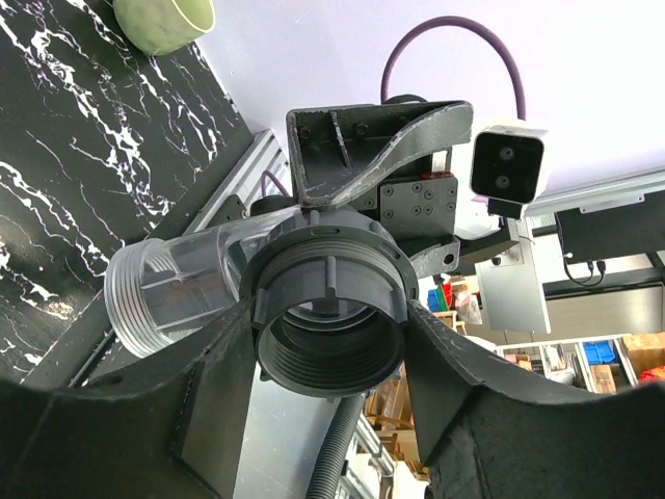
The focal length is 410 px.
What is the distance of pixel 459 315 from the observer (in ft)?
14.211

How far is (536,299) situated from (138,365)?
42.59 inches

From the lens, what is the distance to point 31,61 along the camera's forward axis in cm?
37.9

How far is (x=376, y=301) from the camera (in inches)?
5.04

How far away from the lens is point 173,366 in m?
0.081

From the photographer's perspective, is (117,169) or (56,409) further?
(117,169)

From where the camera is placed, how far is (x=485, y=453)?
0.219 ft

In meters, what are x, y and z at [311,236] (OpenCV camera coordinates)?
(-0.008, -0.006, 0.142)

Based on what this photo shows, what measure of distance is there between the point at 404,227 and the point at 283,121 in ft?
1.845

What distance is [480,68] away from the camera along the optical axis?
24.92 inches

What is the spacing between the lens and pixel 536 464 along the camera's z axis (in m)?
0.056

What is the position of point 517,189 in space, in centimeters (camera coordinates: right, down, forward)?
(11.4, -3.9, 25.0)

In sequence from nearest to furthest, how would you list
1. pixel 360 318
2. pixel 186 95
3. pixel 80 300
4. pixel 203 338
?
1. pixel 203 338
2. pixel 360 318
3. pixel 80 300
4. pixel 186 95

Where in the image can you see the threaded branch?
(166, 295)

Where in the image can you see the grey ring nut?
(328, 260)

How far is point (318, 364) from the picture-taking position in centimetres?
15.1

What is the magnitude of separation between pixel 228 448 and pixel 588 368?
4.367 m

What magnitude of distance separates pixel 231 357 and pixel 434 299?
398.7 centimetres

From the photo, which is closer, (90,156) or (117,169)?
(90,156)
